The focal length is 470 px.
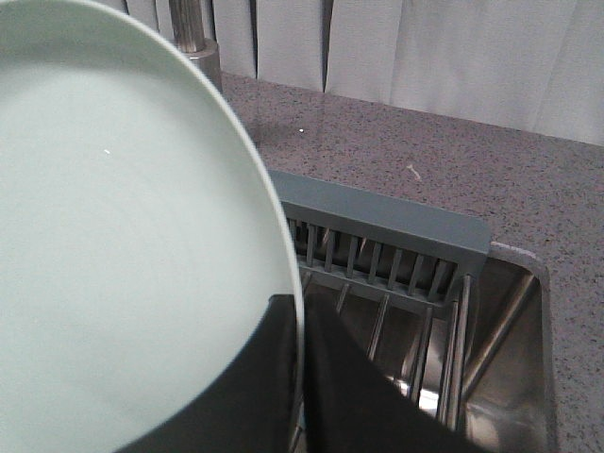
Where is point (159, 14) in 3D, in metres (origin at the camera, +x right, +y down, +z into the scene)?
(-0.173, -0.239, 0.536)

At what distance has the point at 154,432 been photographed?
0.199ft

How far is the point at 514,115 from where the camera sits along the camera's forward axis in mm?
452

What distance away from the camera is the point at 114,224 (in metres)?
0.158

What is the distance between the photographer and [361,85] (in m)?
0.484

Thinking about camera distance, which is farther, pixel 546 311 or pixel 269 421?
pixel 546 311

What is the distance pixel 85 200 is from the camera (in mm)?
161

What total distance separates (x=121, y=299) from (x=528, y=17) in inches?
15.63

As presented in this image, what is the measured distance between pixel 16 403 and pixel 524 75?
1.460 ft

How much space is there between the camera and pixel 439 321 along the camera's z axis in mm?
363

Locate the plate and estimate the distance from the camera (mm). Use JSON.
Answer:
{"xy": [124, 245], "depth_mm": 158}

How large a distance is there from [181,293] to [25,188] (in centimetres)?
7.0

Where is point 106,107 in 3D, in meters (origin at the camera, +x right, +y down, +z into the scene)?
(-0.068, -0.038, 0.156)

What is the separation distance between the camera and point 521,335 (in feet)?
1.026

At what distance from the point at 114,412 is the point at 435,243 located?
248mm

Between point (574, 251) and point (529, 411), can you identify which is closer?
point (529, 411)

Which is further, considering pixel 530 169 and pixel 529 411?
pixel 530 169

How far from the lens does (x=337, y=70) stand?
1.582 feet
